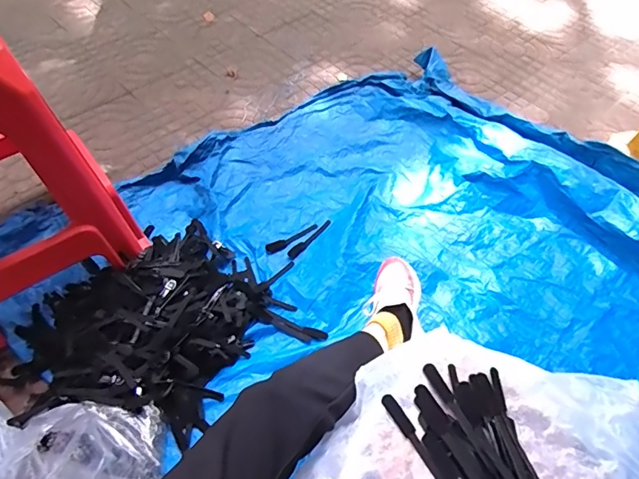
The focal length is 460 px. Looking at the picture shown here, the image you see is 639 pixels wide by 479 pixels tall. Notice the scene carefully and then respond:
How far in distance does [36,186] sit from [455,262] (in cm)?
105.3

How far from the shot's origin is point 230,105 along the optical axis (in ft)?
4.642

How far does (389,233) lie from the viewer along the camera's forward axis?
1.089m

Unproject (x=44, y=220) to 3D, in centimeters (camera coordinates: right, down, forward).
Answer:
(-63.5, -4.3, 104.3)

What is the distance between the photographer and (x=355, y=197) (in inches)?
45.86

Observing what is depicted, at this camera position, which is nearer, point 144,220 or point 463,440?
point 463,440

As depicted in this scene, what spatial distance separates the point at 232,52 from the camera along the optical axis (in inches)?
62.43

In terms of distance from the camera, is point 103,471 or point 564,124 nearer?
point 103,471

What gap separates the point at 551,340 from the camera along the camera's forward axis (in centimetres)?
94.1

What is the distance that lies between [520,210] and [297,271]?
23.15 inches

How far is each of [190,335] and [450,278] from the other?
566 mm

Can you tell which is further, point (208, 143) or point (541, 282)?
point (208, 143)

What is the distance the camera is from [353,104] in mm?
1414

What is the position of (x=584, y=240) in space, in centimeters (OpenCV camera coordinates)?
(63.0, 0.3, 109.9)

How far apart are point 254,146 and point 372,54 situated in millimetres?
660

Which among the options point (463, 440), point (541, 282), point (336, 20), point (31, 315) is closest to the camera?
point (463, 440)

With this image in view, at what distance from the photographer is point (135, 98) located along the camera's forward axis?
1.451 metres

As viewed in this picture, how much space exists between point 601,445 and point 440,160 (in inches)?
32.13

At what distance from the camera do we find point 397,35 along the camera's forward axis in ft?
5.572

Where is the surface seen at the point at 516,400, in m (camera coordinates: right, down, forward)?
(0.258, 0.212, 0.604)

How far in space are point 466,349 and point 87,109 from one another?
130.7 cm

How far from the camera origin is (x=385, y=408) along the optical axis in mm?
592

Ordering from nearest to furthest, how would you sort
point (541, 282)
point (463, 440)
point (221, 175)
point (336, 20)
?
point (463, 440) < point (541, 282) < point (221, 175) < point (336, 20)
